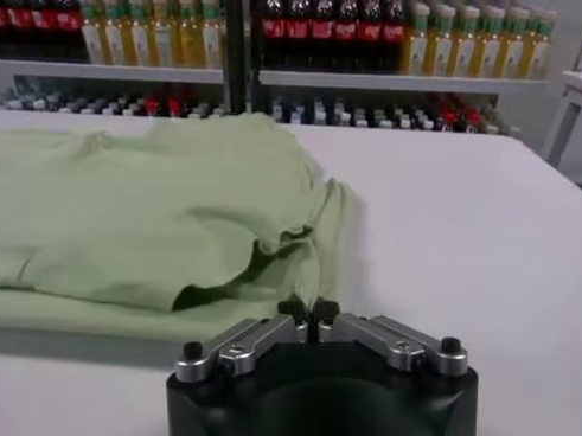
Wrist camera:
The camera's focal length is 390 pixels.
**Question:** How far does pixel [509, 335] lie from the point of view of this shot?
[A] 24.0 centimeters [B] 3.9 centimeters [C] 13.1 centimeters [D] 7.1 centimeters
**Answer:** A

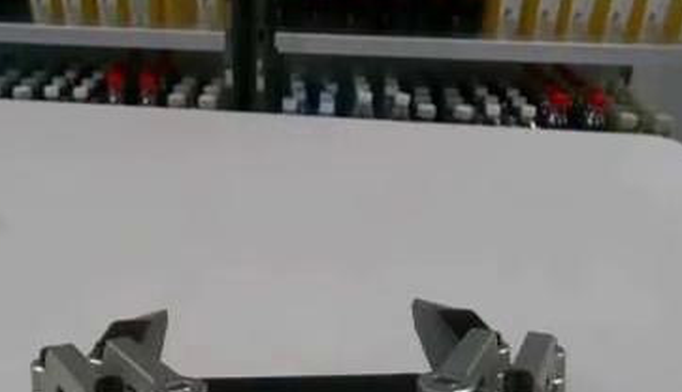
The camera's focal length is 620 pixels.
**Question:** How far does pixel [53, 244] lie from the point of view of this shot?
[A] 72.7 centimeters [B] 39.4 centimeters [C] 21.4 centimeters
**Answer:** B

